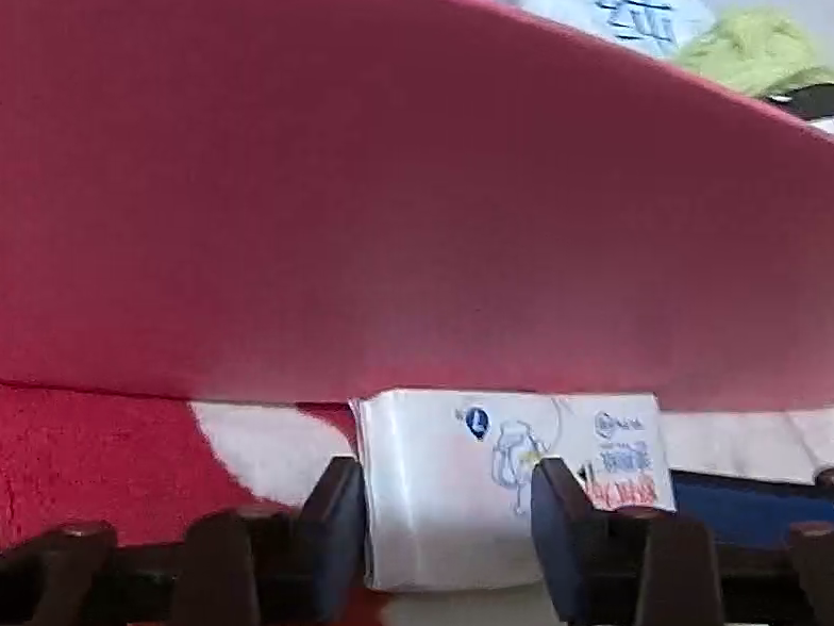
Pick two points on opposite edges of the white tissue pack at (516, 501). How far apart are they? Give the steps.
Physical span ~ 4.0 cm
Edges: (508, 393), (523, 584)
Span in pixels = sqrt((523 - 508)**2 + (584 - 393)**2) = 192 px
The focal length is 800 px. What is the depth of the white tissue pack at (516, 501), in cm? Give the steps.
Depth = focal length * physical span / span in pixels = 800 * 4.0 / 192 = 16.7 cm
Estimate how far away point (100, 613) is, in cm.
7.8
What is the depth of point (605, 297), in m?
0.140
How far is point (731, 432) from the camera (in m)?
0.225
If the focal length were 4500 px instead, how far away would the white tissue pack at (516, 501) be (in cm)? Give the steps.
Depth = focal length * physical span / span in pixels = 4500 * 4.0 / 192 = 93.8 cm
